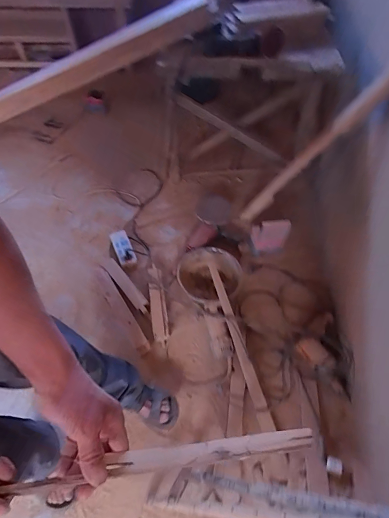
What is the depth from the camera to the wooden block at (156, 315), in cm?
127.0
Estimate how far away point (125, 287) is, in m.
1.355
